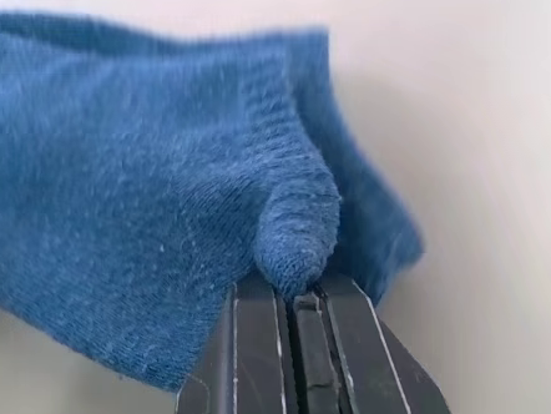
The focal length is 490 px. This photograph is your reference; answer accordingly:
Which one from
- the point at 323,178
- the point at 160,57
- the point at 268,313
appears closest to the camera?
the point at 268,313

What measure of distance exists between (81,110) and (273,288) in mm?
73

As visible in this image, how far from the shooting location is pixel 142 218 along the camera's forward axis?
0.108 metres

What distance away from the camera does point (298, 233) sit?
0.087 m

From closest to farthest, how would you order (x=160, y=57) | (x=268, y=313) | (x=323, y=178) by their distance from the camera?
1. (x=268, y=313)
2. (x=323, y=178)
3. (x=160, y=57)

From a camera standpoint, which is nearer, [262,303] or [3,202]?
[262,303]

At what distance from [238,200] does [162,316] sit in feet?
0.097

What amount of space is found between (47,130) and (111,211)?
2.9cm

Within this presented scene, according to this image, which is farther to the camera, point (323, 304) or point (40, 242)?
point (40, 242)

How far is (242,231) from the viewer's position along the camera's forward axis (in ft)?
0.329

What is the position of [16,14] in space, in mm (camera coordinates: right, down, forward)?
(-77, -57, 143)

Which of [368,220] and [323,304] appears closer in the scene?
[323,304]

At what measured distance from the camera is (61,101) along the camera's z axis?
12.3cm

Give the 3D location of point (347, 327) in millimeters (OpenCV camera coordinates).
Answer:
(10, 17, 70)

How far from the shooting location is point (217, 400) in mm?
59

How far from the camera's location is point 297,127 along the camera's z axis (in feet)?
0.351

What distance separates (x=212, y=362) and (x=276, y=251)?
2.5 cm

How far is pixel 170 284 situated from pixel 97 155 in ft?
0.120

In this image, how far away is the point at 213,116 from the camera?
11.5 cm

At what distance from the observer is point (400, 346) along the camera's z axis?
0.222ft

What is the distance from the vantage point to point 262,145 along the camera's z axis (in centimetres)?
10.6

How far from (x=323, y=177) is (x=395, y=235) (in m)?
0.021

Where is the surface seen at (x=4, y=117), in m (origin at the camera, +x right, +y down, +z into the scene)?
(-0.070, -0.023, 0.122)
